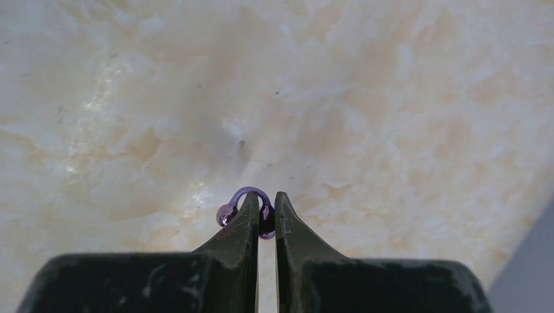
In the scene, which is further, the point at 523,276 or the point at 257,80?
the point at 523,276

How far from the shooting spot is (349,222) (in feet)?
0.774

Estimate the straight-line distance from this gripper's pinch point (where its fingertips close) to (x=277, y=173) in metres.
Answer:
0.051

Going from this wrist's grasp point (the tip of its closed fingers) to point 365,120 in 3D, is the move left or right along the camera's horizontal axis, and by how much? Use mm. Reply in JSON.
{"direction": "right", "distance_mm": 70}

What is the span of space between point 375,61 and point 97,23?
169 mm

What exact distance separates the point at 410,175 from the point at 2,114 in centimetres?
27.4

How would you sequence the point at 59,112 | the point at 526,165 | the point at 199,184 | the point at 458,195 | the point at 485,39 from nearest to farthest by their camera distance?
1. the point at 59,112
2. the point at 199,184
3. the point at 485,39
4. the point at 458,195
5. the point at 526,165

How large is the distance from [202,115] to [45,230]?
0.111m

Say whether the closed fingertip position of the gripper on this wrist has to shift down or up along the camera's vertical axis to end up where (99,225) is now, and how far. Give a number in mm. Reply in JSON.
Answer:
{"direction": "down", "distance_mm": 20}

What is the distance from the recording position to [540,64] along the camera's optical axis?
258mm

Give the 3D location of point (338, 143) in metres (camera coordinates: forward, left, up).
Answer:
(0.208, -0.045, 0.011)

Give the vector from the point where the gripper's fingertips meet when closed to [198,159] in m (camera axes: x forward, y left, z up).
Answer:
(0.028, 0.045, 0.020)

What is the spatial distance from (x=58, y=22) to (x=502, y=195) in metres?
0.399

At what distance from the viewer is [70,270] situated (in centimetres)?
3.2

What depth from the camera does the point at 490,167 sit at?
279 mm

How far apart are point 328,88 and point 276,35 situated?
0.050m

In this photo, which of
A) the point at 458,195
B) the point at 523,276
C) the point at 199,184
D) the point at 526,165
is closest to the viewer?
the point at 199,184

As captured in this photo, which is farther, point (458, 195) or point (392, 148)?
point (458, 195)

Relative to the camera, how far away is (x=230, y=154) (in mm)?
183

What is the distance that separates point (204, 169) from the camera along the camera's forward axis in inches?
7.09

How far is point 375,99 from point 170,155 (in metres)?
0.148

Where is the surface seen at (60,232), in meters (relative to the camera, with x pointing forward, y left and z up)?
(0.162, 0.126, -0.043)

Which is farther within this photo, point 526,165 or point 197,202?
point 526,165

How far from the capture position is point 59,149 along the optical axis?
14.9 centimetres

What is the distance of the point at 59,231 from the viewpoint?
0.530 feet

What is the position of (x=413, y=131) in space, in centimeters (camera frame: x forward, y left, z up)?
(22.9, -11.1, 2.2)

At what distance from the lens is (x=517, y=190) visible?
1.005ft
